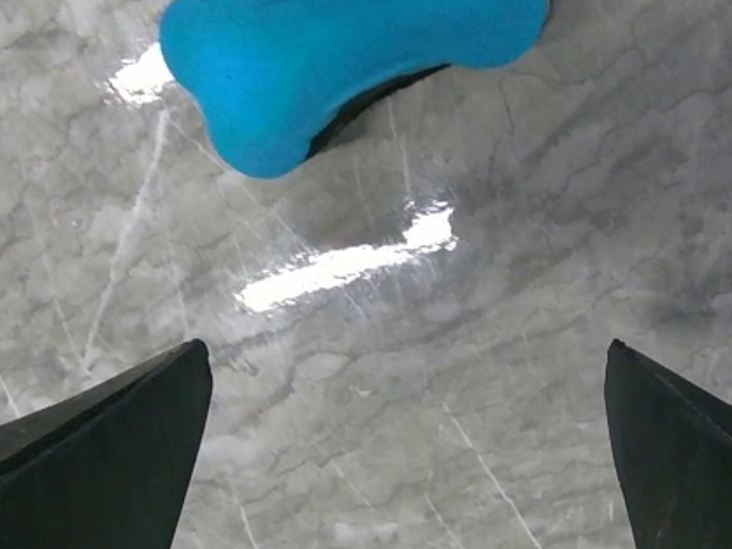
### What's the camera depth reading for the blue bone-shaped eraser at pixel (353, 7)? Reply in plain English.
It's 122 mm away.

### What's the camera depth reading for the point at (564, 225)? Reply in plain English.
It's 150 mm away.

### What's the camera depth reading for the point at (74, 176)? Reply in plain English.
It's 185 mm away.

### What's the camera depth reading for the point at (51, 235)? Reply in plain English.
It's 197 mm away.

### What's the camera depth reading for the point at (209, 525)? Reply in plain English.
It's 237 mm away.

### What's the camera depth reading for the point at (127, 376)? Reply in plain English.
It's 127 mm away.

